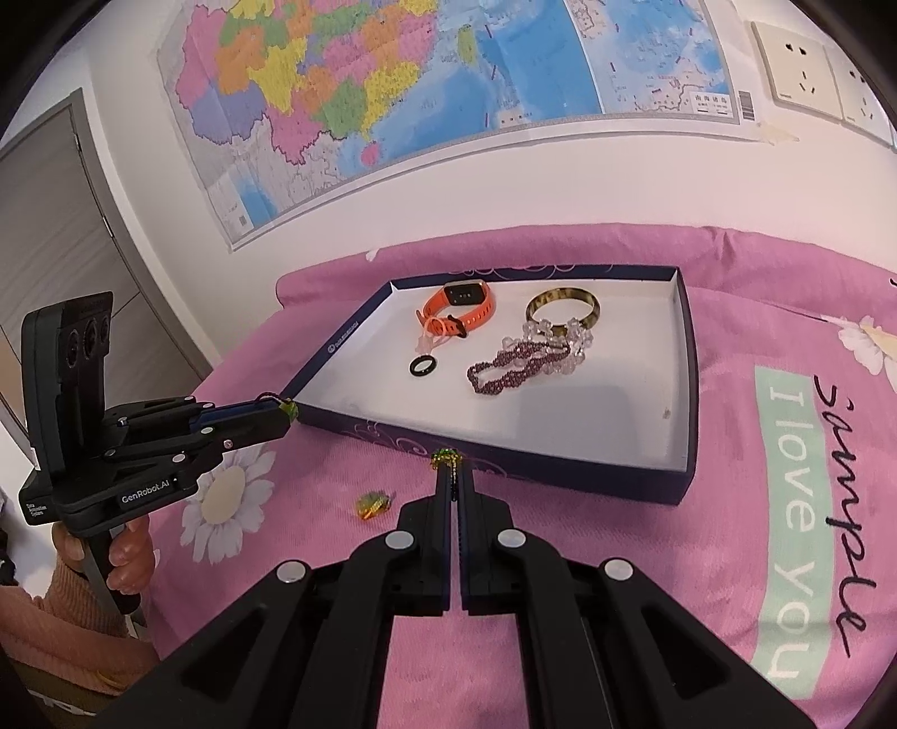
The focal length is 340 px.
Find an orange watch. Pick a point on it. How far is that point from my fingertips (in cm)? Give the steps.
Where the fingertips would meet: at (453, 483), depth ≈ 12.9 cm
Orange watch: at (465, 292), depth ≈ 31.7 cm
Forward = object depth - fingertip depth = 31.7 - 12.9 = 18.8 cm
Right of the fingertips ≈ 1.3 cm
Down from the fingertips ≈ -12.7 cm
Distance = √(forward² + right² + down²) = √(18.8² + 1.3² + (-12.7)²) = 22.7 cm
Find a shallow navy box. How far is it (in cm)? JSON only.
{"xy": [615, 426], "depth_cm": 18.1}
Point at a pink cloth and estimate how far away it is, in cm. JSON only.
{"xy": [453, 672], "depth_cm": 11.4}
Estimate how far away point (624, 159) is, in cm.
23.9
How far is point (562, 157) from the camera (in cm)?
26.7
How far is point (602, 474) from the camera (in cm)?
14.1
